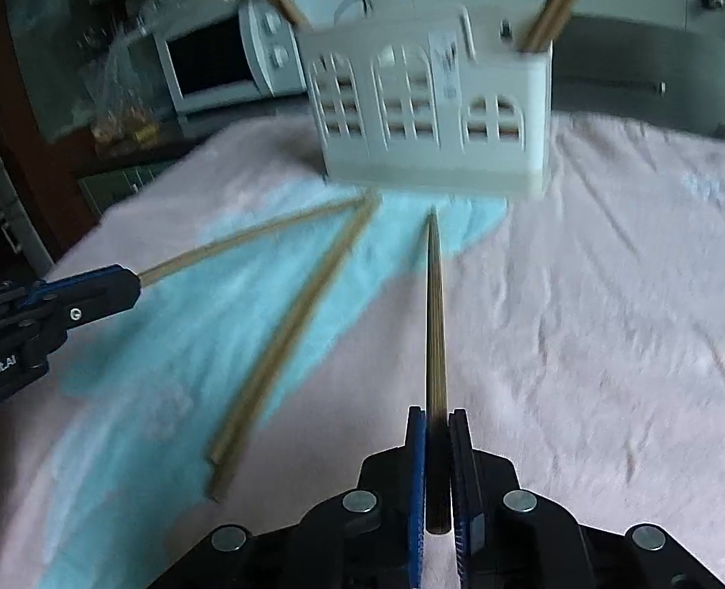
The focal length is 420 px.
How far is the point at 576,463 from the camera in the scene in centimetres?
13.8

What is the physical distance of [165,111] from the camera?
105.5 centimetres

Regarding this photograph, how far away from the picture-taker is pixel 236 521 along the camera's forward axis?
0.154 meters

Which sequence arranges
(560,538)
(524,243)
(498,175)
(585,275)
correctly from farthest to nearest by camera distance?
1. (498,175)
2. (524,243)
3. (585,275)
4. (560,538)

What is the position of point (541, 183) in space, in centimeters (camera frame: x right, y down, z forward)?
(13.1, -8.4, 28.5)

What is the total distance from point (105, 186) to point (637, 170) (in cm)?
120.4

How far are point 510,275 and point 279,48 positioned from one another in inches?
28.73

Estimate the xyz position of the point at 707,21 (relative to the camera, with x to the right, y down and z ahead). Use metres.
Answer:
(0.725, -0.642, 0.542)

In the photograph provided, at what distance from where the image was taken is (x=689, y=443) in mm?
126

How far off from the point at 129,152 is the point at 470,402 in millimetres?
1030

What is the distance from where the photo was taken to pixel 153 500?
16.9cm

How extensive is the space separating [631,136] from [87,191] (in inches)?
52.59

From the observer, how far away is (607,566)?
53mm

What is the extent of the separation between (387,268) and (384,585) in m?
0.207

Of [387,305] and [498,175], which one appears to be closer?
[387,305]

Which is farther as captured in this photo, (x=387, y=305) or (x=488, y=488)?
(x=387, y=305)

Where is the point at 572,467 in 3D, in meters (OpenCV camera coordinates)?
(0.079, 0.067, 0.137)

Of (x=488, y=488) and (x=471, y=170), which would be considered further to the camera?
(x=471, y=170)

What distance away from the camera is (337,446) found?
173mm

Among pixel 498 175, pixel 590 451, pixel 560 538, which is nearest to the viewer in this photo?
pixel 560 538

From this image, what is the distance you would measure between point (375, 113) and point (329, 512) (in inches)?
11.34

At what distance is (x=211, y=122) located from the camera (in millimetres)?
817

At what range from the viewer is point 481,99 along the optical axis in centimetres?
25.5
